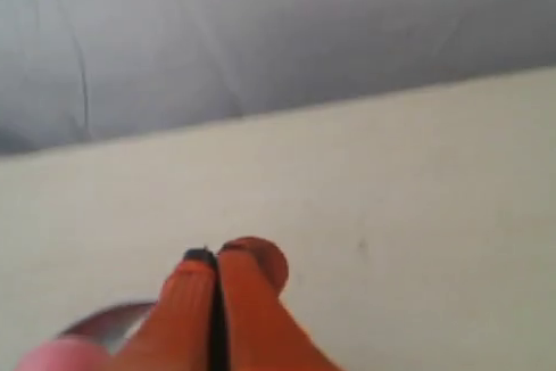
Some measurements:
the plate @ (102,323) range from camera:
48.0 cm
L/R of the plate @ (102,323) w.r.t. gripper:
left
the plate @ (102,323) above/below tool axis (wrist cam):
24.1 cm down
